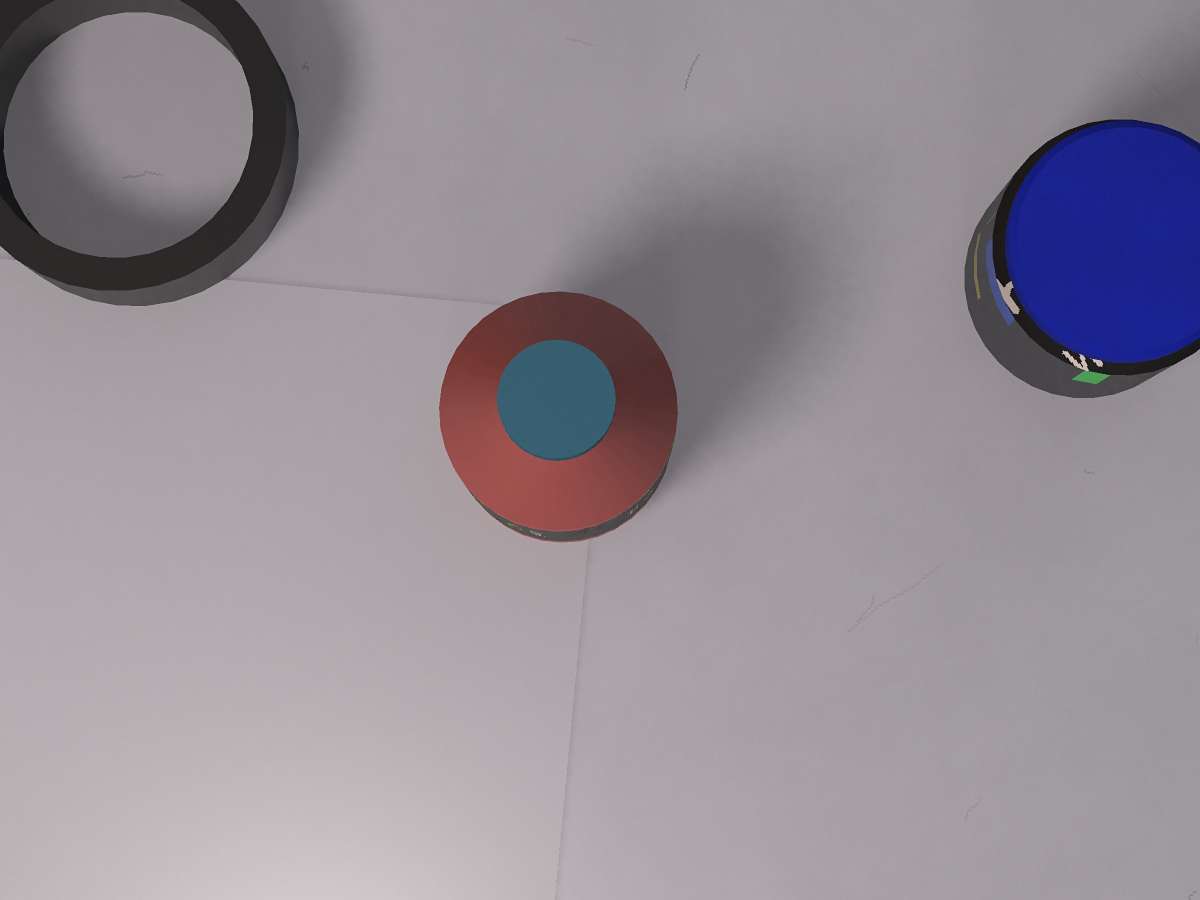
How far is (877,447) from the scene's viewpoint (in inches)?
48.56

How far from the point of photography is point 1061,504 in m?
1.232

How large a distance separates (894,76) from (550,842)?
241 millimetres

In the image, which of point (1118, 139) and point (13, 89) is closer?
point (1118, 139)

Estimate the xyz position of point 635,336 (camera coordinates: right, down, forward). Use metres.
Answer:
(0.009, -0.030, 1.125)

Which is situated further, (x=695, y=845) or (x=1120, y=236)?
(x=695, y=845)

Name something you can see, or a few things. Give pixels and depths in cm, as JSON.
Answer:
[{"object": "jar", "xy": [1092, 260], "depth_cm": 111.9}]

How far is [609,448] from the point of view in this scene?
1107 mm

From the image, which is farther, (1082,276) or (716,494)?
(716,494)

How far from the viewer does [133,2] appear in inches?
48.10

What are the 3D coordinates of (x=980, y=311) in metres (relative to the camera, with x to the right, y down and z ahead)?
(0.106, -0.039, 1.201)

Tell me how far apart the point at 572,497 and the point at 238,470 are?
15.2 centimetres

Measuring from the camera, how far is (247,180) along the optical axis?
118.9 centimetres

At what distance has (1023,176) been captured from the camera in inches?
44.82

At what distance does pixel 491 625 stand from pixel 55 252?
0.164 metres

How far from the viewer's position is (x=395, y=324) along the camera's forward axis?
1.235 metres

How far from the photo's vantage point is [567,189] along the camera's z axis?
1238 millimetres

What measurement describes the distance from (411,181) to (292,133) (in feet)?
0.139
